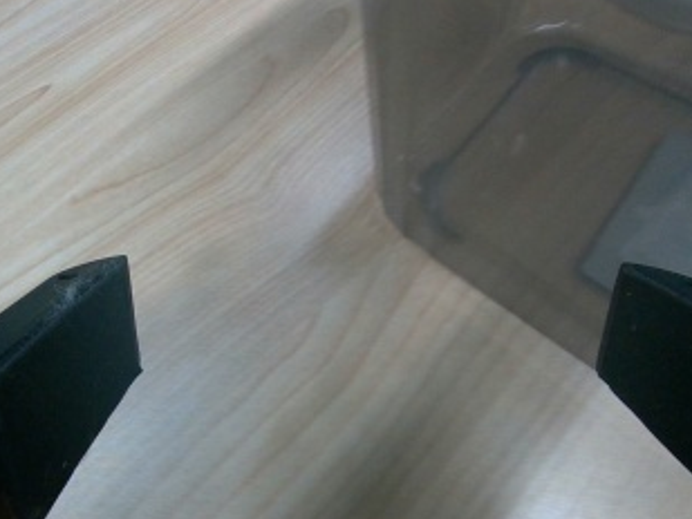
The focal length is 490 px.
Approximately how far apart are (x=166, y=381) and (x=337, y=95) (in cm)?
12.4

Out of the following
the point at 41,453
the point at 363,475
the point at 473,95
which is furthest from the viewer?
the point at 473,95

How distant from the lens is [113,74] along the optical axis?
200mm

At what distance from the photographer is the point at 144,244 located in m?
0.17

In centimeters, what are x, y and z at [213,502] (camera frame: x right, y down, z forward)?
(-3.6, 6.7, 13.0)

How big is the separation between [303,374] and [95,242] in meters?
0.09

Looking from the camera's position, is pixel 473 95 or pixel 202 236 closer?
pixel 202 236

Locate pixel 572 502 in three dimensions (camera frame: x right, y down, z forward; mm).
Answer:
(60, 65, 131)

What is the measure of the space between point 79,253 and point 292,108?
0.313ft

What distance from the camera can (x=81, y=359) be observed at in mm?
69

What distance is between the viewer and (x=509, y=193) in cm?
17.3

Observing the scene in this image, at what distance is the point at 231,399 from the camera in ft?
0.47

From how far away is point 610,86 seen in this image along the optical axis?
7.66 inches

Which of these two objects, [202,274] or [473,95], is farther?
[473,95]

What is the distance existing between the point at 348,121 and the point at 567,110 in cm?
8.4

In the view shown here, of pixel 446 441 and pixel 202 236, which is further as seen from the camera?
pixel 202 236

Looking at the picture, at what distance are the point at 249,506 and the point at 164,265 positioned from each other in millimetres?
81

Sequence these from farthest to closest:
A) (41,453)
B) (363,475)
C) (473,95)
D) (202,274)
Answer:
(473,95) → (202,274) → (363,475) → (41,453)

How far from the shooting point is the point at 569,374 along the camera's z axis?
145 millimetres

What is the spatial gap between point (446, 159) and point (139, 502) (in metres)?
0.15

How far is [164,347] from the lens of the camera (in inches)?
5.86

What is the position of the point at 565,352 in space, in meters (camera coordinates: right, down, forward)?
(0.065, 0.028, 0.148)

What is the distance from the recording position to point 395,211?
170 mm
